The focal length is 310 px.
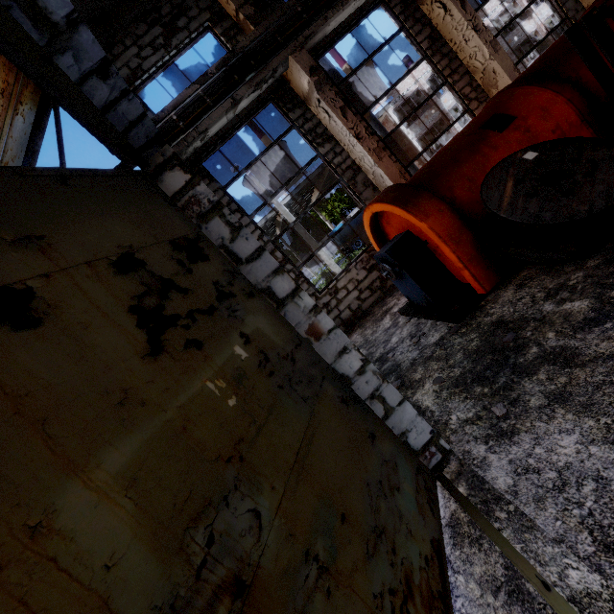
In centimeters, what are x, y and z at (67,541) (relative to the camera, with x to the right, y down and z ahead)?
(-78, 76, 100)

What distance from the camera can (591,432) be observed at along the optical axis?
7.55 ft

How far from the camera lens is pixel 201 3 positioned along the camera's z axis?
8461 mm

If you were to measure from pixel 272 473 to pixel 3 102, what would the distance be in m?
3.24

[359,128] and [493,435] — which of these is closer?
[493,435]

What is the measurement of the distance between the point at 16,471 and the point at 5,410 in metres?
0.22

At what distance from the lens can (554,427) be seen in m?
2.57

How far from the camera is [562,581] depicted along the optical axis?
1.80 meters

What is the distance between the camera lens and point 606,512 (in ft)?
6.19

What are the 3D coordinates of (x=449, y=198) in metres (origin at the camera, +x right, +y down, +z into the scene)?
(2.29, -1.75, 4.93)

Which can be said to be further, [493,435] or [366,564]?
[493,435]

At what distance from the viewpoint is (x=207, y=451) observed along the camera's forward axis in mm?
1515

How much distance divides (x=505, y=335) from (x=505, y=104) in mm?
4278

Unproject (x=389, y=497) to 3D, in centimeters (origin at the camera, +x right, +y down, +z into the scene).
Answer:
(61, 142, 229)

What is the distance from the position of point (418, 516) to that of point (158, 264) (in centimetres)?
271

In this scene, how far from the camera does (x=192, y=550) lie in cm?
123

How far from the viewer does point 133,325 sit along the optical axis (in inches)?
64.5

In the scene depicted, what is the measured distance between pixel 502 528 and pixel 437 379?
6.48ft

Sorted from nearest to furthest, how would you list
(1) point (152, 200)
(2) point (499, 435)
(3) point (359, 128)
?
1. (1) point (152, 200)
2. (2) point (499, 435)
3. (3) point (359, 128)

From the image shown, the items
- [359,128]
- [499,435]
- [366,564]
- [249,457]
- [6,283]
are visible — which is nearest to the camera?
[6,283]

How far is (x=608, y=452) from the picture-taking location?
2.11 meters

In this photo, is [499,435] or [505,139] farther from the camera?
[505,139]

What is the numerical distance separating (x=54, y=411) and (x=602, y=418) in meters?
3.42
